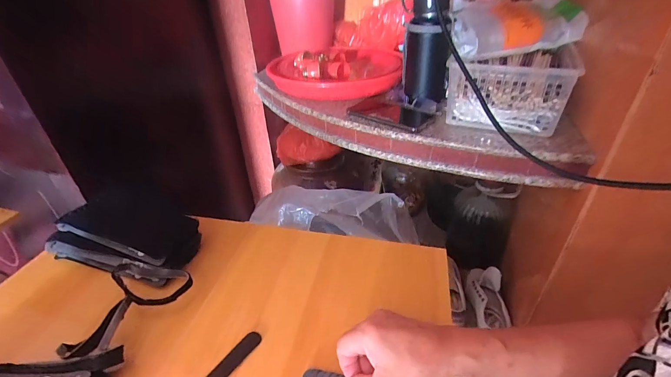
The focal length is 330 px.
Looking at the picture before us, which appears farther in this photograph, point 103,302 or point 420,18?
point 420,18

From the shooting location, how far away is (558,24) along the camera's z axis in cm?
61.8

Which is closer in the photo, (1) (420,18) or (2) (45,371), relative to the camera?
(2) (45,371)

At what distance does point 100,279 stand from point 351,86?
554 mm

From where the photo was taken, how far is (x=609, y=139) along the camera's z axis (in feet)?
1.65

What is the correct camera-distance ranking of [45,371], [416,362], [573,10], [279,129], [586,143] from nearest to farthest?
[416,362]
[45,371]
[586,143]
[573,10]
[279,129]

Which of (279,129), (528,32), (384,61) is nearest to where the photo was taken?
(528,32)

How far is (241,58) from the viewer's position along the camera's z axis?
3.229ft

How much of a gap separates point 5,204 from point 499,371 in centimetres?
99.4

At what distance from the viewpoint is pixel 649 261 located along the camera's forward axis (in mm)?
555

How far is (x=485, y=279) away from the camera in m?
0.89

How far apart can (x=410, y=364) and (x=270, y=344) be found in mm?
163

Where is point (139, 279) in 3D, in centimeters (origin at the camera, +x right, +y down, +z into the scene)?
(-26.0, 12.1, 44.3)

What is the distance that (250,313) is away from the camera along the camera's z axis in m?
0.41

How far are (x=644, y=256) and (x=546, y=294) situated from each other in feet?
0.53

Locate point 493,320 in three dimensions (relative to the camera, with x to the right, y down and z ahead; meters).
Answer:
(0.388, 0.323, 0.816)

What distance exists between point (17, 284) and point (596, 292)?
0.94 meters

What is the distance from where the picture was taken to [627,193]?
49.5 cm

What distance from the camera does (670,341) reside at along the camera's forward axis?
201 millimetres

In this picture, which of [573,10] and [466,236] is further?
[466,236]

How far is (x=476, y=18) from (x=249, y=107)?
0.72 meters

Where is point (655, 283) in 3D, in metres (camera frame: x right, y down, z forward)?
(0.547, 0.163, 0.570)

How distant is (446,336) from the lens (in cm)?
30.1
